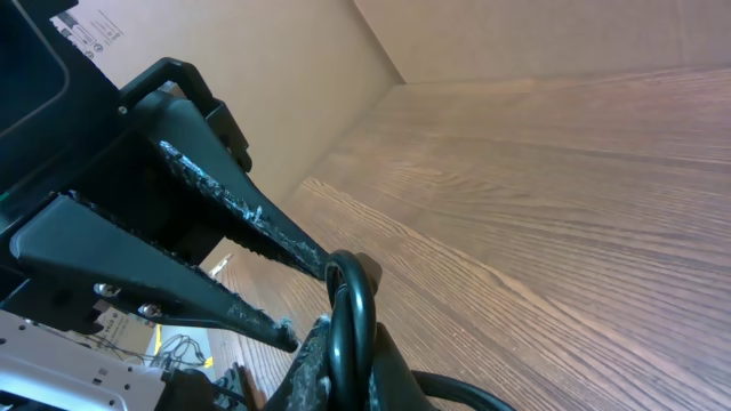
I want to know how far the spot at (283, 161) is from the camera. Answer in metres. -> 1.039 meters
Under 0.07 meters from the camera, the spot at (166, 162)? -> no
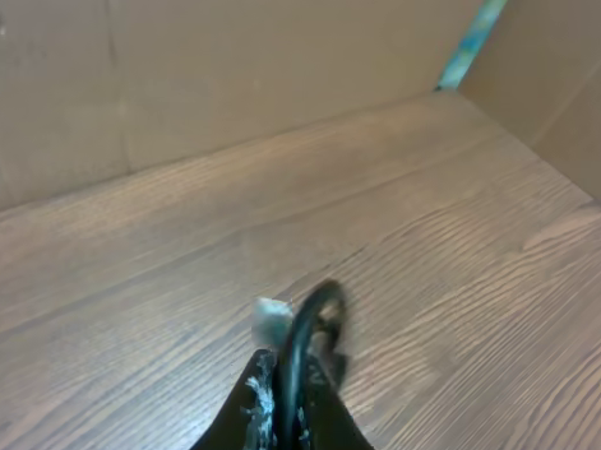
I want to know how far the spot at (140, 123) is from the camera. Answer in metres. -> 0.537 meters
Under 0.87 meters from the camera, the spot at (250, 341)? -> yes
